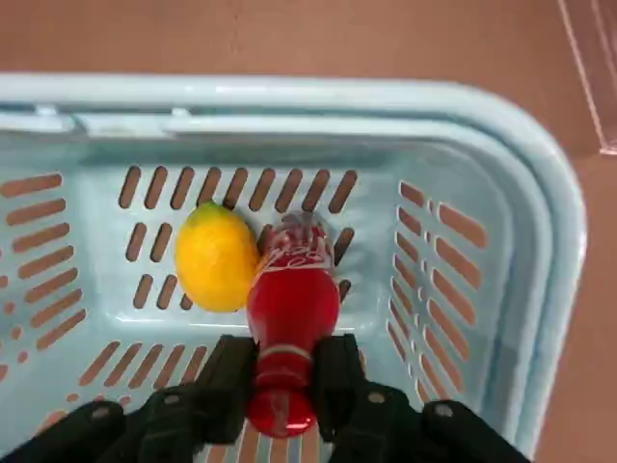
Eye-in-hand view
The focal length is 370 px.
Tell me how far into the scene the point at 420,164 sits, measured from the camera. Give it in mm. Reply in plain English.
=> From the viewpoint of this photo, the point at 420,164 is 236 millimeters away.
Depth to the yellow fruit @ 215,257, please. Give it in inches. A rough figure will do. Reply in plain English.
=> The yellow fruit @ 215,257 appears at a camera distance of 10 inches.
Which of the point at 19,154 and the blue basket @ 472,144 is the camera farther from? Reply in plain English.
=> Between the point at 19,154 and the blue basket @ 472,144, the greater distance from the camera belongs to the point at 19,154.
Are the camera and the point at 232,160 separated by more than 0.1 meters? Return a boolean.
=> True
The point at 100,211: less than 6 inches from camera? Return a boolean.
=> False
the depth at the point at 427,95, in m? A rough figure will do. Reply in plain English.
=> The point at 427,95 lies at roughly 0.11 meters from the camera.
